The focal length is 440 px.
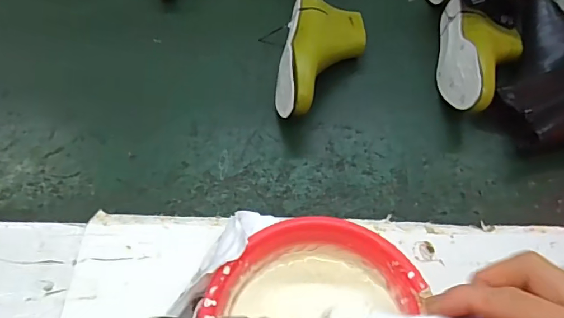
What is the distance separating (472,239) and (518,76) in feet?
0.939

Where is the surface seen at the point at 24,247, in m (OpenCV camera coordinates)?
(-0.262, 0.090, 0.454)

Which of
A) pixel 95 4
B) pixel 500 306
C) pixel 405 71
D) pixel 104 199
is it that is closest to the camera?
pixel 500 306

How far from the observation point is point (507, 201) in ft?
1.787

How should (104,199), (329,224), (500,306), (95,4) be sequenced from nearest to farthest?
(500,306) < (329,224) < (104,199) < (95,4)

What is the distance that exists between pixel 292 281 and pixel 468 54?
403 millimetres

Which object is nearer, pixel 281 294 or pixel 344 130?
pixel 281 294

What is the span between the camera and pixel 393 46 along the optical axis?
71.8cm

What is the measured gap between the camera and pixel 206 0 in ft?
2.606

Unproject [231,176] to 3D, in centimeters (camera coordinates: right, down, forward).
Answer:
(-6.4, 2.2, 56.2)

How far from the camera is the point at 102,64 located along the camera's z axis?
0.675m

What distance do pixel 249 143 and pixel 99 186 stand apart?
0.194 metres

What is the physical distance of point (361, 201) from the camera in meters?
0.541

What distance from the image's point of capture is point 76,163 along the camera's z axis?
570 mm

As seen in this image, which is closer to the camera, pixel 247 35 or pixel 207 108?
pixel 207 108

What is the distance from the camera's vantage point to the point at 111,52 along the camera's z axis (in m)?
0.693

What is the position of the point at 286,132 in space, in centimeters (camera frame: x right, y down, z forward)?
(0.6, -3.6, 60.4)

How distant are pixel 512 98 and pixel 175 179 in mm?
466

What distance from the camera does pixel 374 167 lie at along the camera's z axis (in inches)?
22.51

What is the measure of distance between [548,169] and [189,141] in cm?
47.5

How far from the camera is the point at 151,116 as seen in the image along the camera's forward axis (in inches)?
24.58

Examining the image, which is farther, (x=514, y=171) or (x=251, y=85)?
(x=251, y=85)

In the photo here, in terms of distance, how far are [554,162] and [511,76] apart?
13.7 cm
